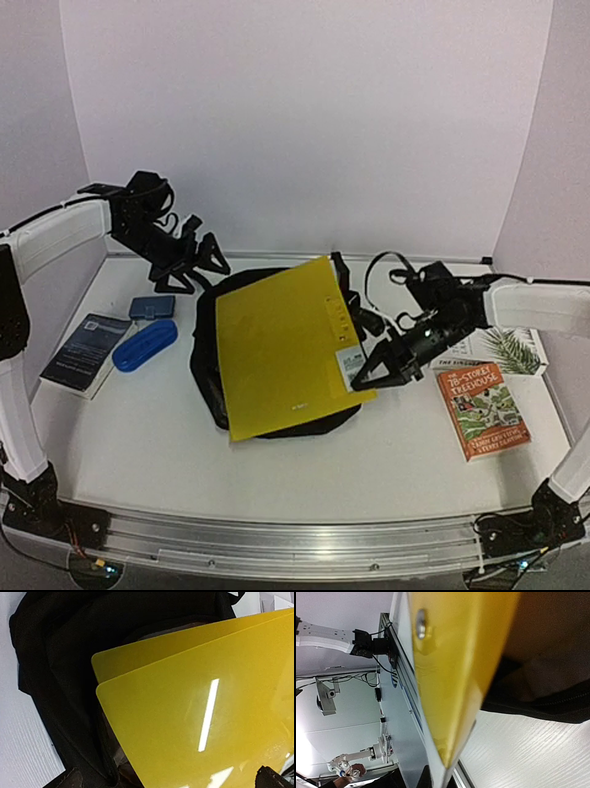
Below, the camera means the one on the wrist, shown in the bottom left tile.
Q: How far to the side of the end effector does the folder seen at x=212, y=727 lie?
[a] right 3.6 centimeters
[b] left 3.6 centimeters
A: a
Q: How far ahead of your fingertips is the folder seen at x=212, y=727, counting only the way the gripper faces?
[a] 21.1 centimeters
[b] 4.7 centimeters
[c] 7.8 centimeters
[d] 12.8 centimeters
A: c
